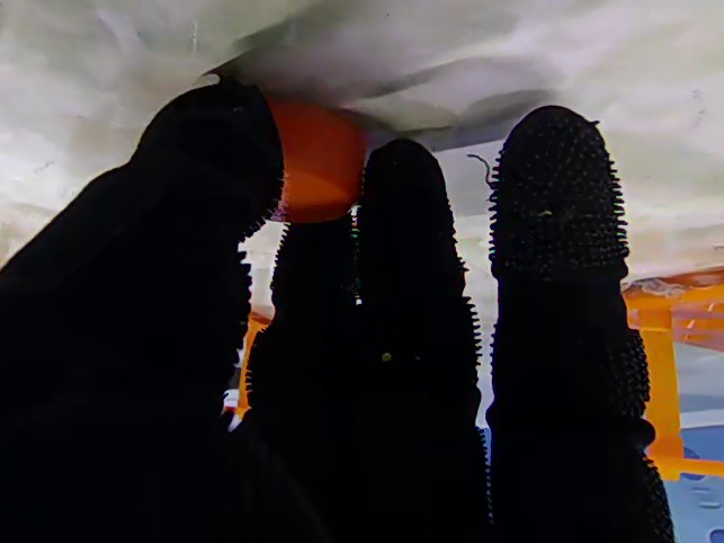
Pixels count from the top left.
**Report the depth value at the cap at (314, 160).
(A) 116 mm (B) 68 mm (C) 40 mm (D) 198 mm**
A

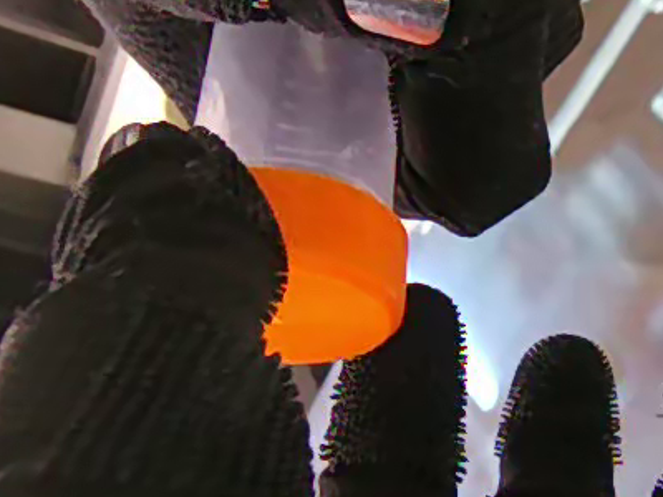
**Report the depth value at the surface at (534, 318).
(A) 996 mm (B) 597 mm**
A

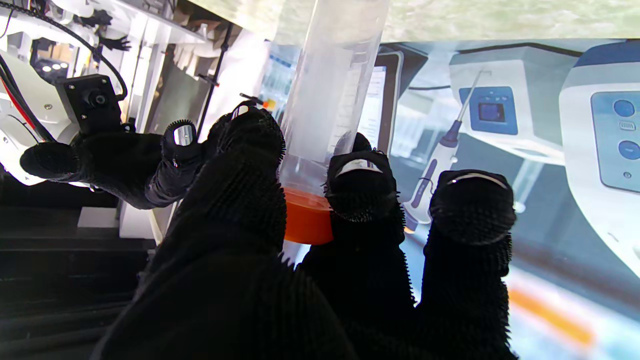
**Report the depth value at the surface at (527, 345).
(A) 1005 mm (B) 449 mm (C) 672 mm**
B

